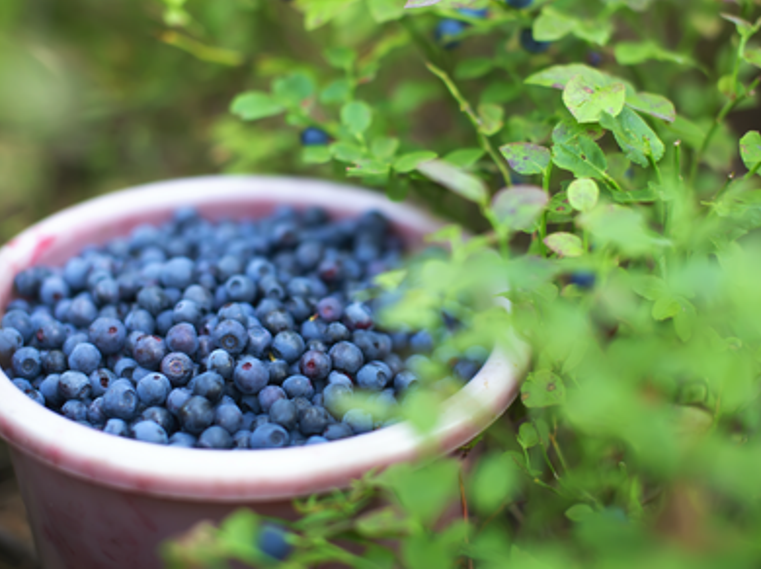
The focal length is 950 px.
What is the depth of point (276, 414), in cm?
20.3
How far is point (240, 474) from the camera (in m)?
0.183
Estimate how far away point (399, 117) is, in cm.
29.1
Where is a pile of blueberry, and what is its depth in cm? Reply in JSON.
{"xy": [219, 332], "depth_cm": 21.9}
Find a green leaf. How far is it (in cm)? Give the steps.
Location: (570, 73)
Endpoints: (525, 78), (623, 80)
Span in the image = √((623 − 525)² + (80 − 78)²) = 98 px
Physical span ≈ 2.2 cm
Depth = focal length × physical span / span in the image = 950 × 2.2 / 98 = 21.3 cm
